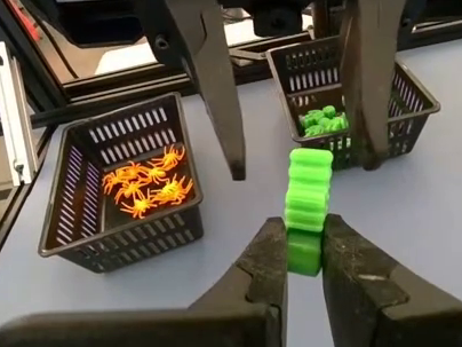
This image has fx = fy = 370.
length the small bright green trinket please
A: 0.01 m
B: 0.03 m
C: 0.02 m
B
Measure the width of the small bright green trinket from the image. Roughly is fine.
0.01 m
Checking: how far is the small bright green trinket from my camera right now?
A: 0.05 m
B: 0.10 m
B
